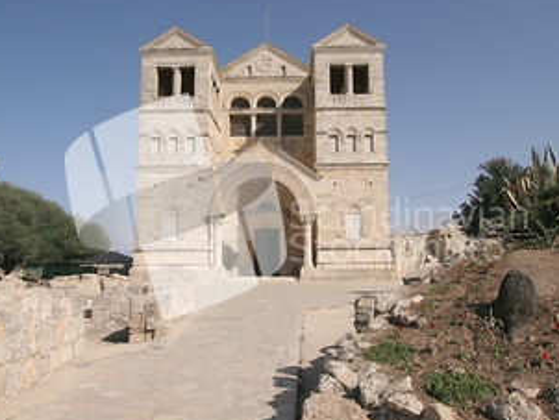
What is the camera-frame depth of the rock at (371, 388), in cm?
401.2
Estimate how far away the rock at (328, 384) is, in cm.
421.1
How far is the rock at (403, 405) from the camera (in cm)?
362.1
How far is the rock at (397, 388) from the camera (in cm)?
389.1
